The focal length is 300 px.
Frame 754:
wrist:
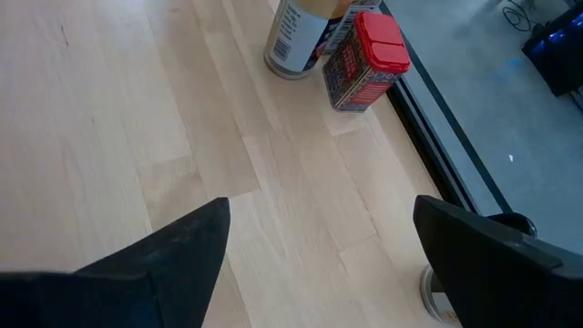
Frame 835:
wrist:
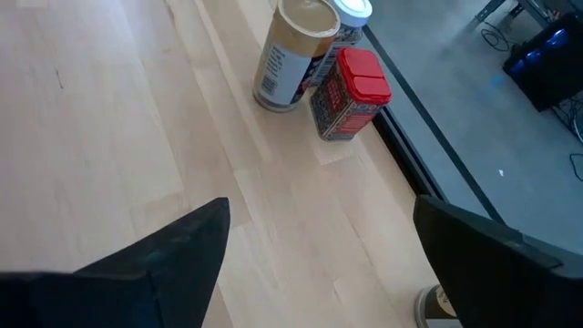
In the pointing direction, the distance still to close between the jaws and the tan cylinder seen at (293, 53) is 18.6 centimetres.
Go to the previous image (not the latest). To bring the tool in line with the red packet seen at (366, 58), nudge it right.
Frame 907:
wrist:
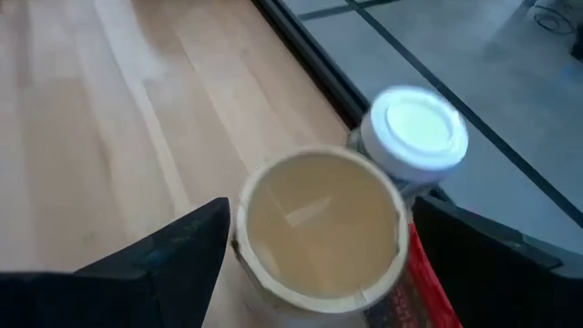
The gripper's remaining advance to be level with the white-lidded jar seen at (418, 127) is 3.1 centimetres.
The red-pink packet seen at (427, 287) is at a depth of 12.4 centimetres.
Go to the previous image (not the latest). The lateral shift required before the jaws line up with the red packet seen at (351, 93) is 4.6 centimetres right.
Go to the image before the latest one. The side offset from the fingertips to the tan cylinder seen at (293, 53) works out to 0.9 centimetres left.
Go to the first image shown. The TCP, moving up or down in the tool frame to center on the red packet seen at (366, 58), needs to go 5.1 centimetres up.
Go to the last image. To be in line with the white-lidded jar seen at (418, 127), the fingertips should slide 4.5 centimetres right.
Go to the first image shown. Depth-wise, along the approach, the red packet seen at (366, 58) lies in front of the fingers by 18.9 centimetres.
